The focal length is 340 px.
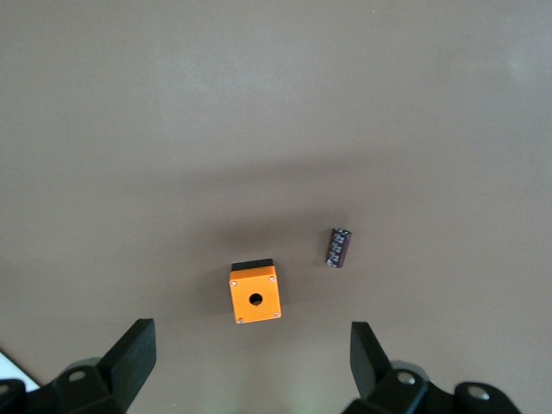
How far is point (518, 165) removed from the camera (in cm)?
57.2

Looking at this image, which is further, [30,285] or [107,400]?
[30,285]

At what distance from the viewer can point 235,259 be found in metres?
0.57

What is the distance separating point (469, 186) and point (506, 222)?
0.11 metres

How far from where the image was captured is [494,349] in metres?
0.67

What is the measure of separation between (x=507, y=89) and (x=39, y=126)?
2.393ft

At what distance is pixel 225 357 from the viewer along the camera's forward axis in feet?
2.03

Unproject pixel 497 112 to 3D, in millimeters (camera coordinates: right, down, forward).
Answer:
(361, -158, 544)

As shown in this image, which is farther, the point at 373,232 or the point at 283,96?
the point at 373,232

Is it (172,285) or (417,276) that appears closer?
(172,285)

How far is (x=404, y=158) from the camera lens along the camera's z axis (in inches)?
21.65

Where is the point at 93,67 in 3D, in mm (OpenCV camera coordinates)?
(-264, -201, 473)

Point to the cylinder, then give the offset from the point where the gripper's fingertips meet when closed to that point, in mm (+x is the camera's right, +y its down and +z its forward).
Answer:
(337, 247), offset (109, 5, 390)

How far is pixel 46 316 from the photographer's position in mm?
564

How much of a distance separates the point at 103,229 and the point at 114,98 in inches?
8.10

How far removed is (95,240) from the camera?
53.9 centimetres

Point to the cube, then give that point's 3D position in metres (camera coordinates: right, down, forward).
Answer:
(255, 294), at (-0.036, 0.139, 0.536)

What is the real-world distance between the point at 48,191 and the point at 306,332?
49.5cm

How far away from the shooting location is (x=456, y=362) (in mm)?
672
